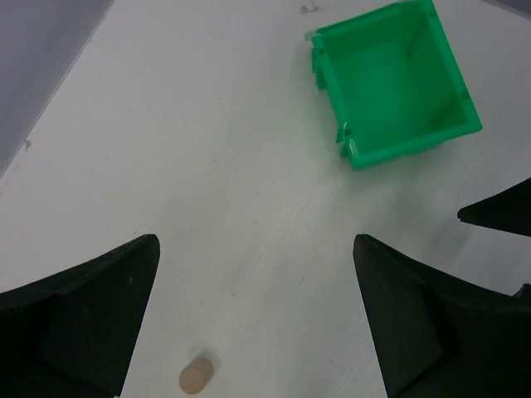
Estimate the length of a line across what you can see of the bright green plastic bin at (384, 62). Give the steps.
Physical size: about 13.5 cm
Edges: (332, 103), (454, 61)
Size in the image = sqrt((454 - 332)^2 + (103 - 61)^2) = 129 px
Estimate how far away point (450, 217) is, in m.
0.37
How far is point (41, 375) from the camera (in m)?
0.07
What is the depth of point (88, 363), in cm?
9.1
